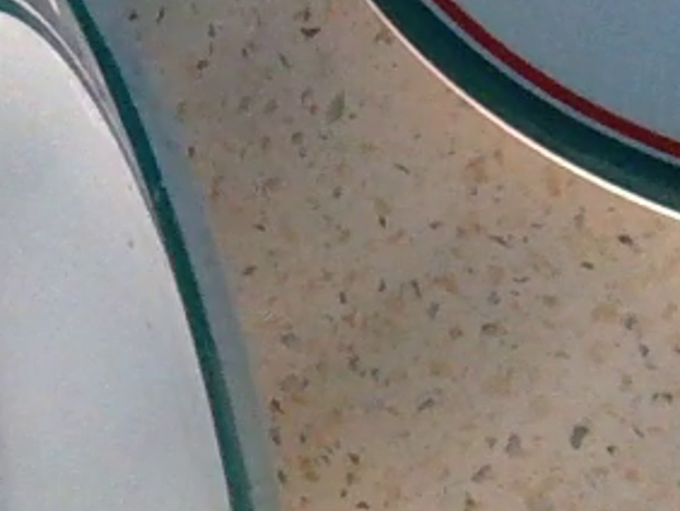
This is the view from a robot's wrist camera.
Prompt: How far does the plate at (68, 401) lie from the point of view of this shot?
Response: 0.164 m

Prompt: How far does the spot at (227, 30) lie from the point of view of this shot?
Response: 0.153 m

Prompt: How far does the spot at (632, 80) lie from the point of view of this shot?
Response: 0.109 m

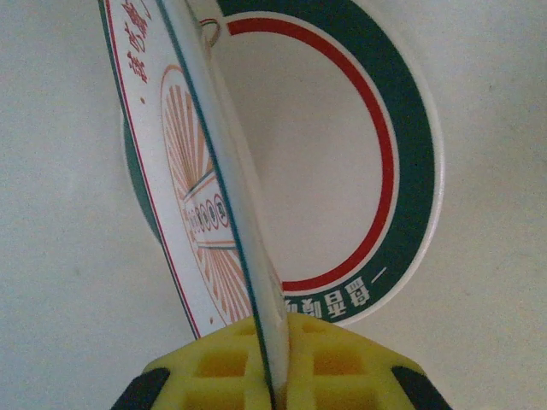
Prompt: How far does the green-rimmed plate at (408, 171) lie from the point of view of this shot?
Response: 0.137 m

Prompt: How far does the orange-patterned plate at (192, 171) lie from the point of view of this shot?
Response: 0.148 m

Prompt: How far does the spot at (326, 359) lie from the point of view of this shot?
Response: 0.071 m

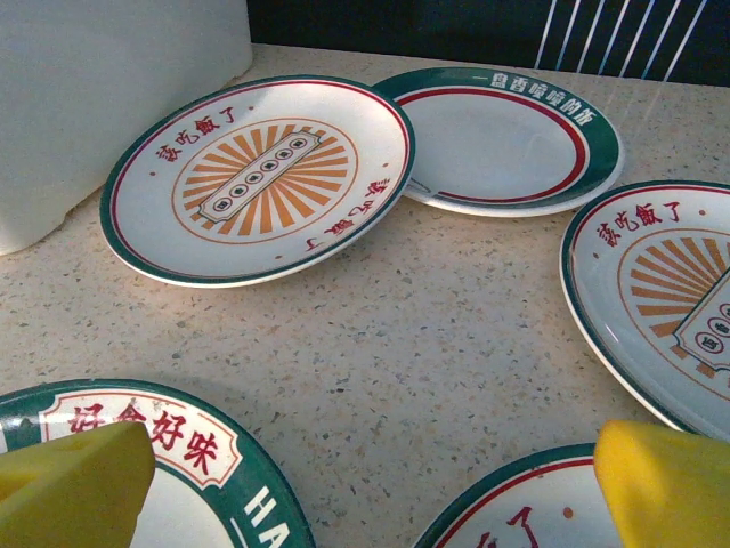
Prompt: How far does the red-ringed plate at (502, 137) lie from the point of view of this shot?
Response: 0.308 m

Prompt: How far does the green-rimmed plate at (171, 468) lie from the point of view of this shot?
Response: 0.152 m

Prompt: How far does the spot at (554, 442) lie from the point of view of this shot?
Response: 0.172 m

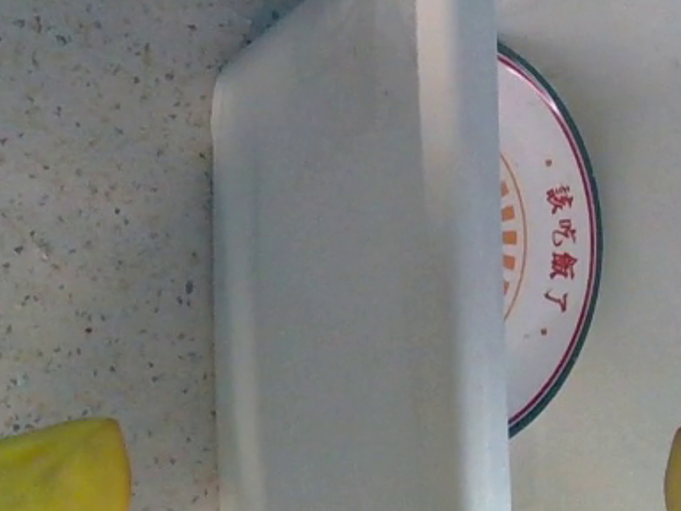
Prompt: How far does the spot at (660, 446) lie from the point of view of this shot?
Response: 0.325 m

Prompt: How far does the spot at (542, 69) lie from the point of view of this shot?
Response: 0.325 m

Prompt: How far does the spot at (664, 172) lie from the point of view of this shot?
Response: 0.318 m

